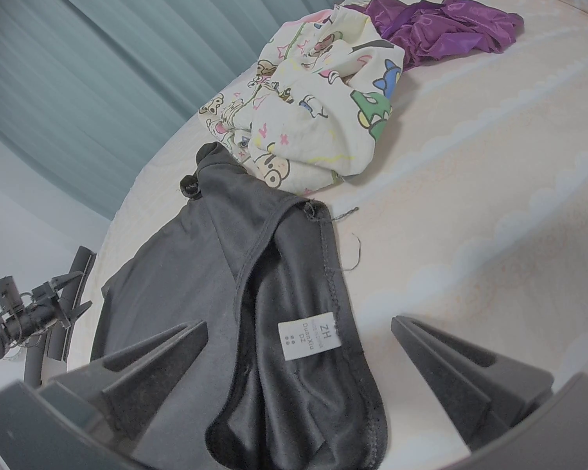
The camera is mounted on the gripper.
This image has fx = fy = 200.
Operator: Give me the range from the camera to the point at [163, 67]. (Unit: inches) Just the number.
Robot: 36.4
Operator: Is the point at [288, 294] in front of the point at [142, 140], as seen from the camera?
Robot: yes
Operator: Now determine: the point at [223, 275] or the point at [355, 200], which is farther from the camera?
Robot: point at [223, 275]
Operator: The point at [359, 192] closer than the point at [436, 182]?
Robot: no
